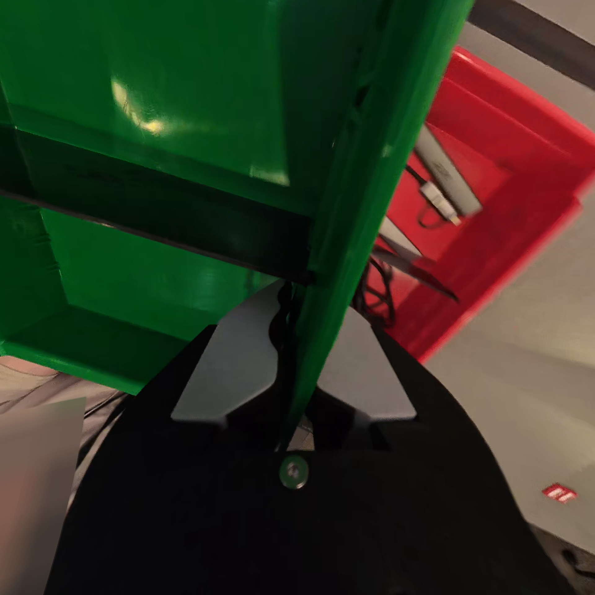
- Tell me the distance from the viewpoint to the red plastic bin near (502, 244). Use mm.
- Around 235 mm.
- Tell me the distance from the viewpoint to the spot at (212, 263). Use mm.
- Around 170 mm.
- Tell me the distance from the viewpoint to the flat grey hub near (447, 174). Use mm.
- Around 272 mm.
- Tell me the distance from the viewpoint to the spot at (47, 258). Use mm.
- Around 182 mm.
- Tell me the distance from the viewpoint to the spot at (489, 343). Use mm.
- Around 354 mm.
